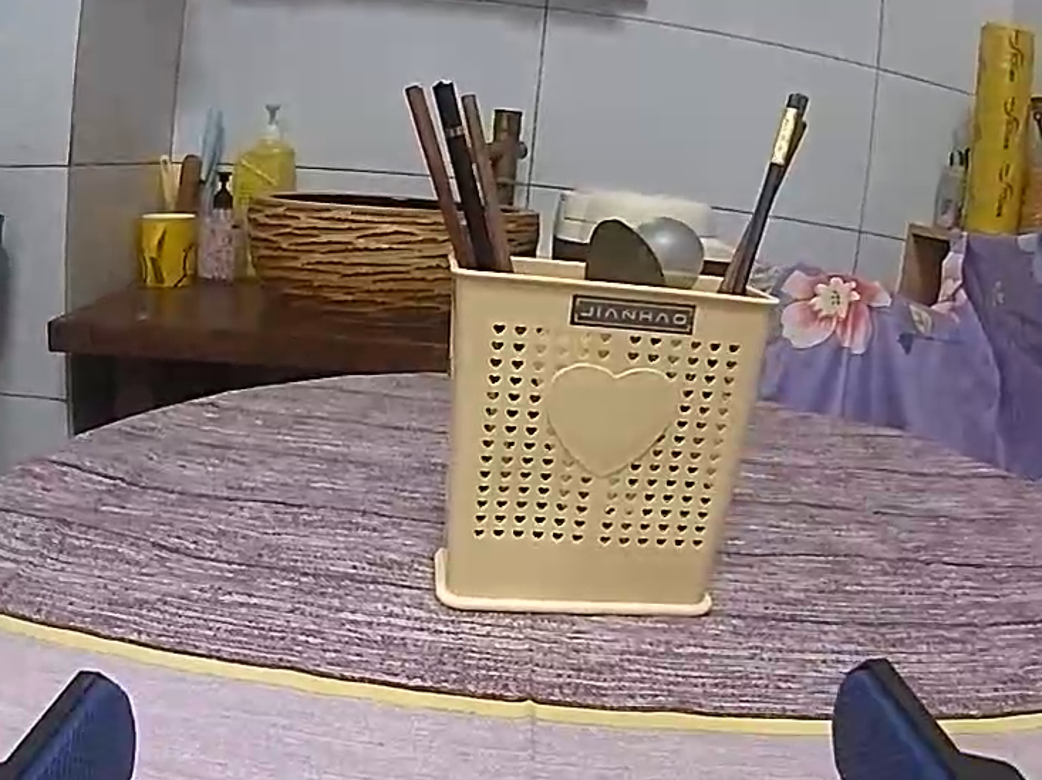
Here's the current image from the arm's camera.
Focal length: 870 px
- If you stretched a string from the woven basket at (x=336, y=249) straight to the cream perforated utensil holder at (x=596, y=402), how long would it be?
(A) 413 millimetres
(B) 1102 millimetres
(C) 675 millimetres
- (C)
- Not the length, the width: how wide is the cream perforated utensil holder at (x=596, y=402)?
(A) 208 millimetres
(B) 132 millimetres
- (B)
- Which one's further back, the woven basket at (x=336, y=249) or the cream perforated utensil holder at (x=596, y=402)?
(A) the woven basket
(B) the cream perforated utensil holder
- (A)
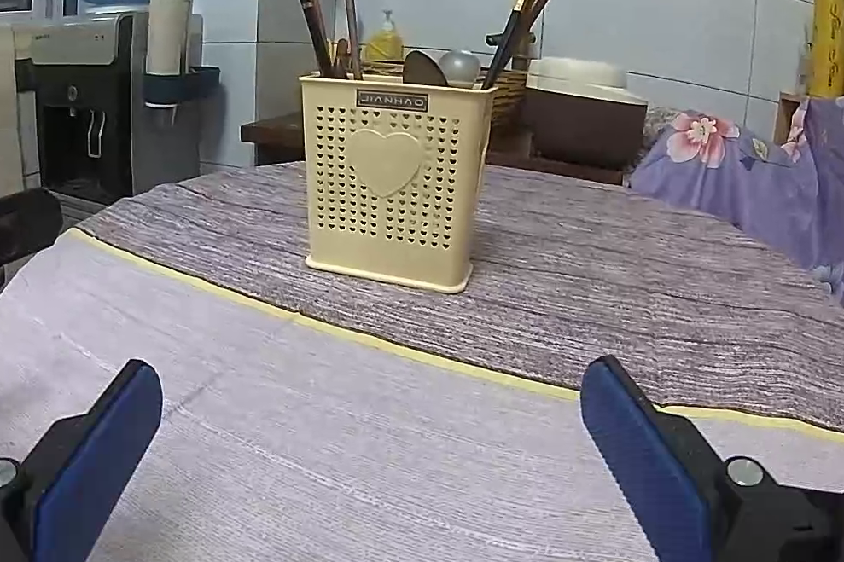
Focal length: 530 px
- Not the length, the width: how wide is the basket at (x=395, y=157)?
(A) 291 millimetres
(B) 132 millimetres
(C) 60 millimetres
- (B)
